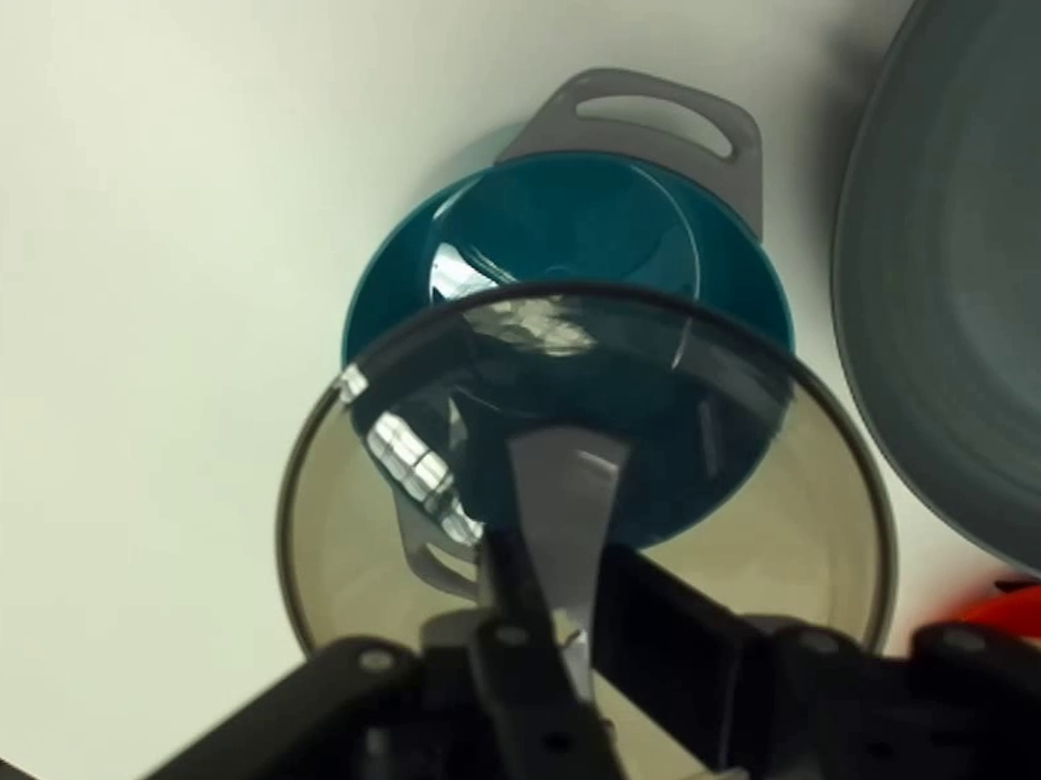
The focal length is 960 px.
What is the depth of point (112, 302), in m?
0.350
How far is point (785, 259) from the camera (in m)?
0.304
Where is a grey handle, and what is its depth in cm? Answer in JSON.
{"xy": [555, 132], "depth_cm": 21.7}
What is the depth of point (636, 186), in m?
0.218
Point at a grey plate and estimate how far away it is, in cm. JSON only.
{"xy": [1025, 213], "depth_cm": 27.7}
